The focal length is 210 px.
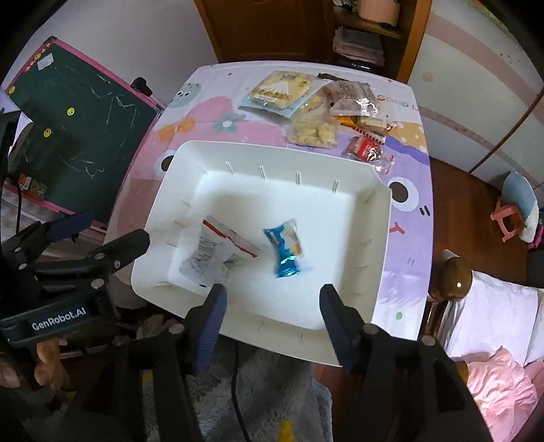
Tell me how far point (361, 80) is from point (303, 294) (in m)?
0.533

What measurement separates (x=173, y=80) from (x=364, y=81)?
1.187m

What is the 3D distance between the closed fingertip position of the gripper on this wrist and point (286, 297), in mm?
177

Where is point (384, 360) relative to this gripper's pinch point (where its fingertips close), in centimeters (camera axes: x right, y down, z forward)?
(4.0, 1.0, -7.1)

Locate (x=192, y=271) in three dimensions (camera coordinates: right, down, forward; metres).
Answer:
(-0.109, 0.051, 0.268)

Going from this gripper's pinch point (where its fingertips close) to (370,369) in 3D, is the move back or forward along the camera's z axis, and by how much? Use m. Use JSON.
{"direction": "back", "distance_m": 0.074}

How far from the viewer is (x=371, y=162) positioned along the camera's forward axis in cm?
31.9

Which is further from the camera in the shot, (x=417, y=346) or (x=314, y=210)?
(x=314, y=210)

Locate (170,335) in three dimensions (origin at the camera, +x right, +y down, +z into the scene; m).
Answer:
(-0.044, 0.044, 0.075)

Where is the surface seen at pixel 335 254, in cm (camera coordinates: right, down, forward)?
(9.5, 3.1, 30.2)

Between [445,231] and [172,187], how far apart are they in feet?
4.329

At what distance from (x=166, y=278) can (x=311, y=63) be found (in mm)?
639

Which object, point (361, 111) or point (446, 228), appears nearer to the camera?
point (361, 111)

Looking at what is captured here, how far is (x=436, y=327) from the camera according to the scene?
0.406m

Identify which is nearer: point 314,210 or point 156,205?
point 156,205

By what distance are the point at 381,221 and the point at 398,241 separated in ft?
0.296

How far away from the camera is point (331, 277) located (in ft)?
0.969

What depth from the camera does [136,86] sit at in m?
0.503

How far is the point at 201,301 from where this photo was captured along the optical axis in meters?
0.302

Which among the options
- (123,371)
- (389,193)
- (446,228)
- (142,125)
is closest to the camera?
(123,371)

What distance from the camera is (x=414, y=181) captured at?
313 millimetres

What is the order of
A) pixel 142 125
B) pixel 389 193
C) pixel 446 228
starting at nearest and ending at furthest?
1. pixel 389 193
2. pixel 142 125
3. pixel 446 228

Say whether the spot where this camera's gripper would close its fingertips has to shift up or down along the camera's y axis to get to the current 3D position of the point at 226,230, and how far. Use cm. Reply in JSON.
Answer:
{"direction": "up", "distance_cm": 4.1}

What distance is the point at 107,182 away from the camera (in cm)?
53.0

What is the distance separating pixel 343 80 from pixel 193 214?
47.3cm

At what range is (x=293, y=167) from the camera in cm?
30.0

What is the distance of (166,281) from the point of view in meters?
0.321
